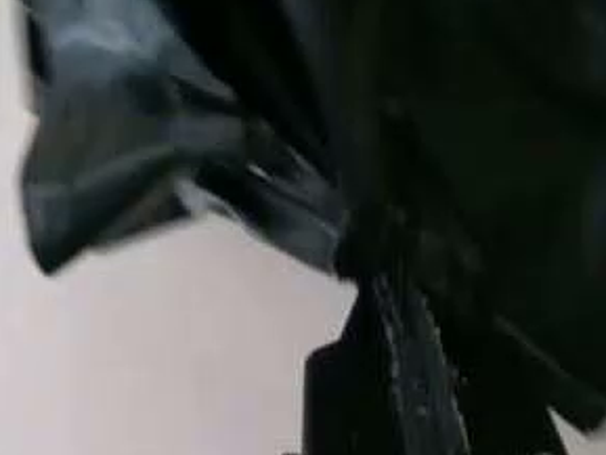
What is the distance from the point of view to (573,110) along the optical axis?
0.245 meters

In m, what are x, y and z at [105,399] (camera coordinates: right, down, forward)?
(-0.146, 0.096, 0.502)

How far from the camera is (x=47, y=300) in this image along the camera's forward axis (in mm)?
464

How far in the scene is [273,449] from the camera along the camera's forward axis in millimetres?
469

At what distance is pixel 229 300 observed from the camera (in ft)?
1.361

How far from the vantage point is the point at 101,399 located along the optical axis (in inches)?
19.83

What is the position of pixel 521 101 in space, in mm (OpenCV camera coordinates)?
(77, -33, 243)

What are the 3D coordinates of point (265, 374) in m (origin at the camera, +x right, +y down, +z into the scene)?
(-0.024, 0.071, 0.436)

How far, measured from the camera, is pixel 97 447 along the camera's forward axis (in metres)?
0.539

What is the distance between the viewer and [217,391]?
46.0 cm

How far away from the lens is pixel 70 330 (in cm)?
47.4

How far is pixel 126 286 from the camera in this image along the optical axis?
0.435m
